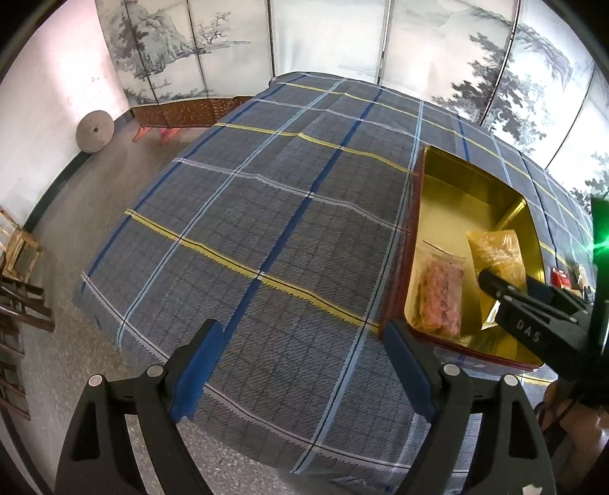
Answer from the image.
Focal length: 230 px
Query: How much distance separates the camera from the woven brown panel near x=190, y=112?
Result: 1.244 m
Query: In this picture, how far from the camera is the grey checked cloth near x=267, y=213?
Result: 0.243 m
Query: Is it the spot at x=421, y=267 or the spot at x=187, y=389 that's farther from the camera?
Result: the spot at x=421, y=267
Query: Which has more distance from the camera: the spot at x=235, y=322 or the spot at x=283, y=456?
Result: the spot at x=235, y=322
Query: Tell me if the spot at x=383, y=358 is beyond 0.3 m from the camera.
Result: no
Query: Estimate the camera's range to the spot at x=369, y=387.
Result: 0.160 m
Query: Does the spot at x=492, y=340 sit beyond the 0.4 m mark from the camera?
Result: no
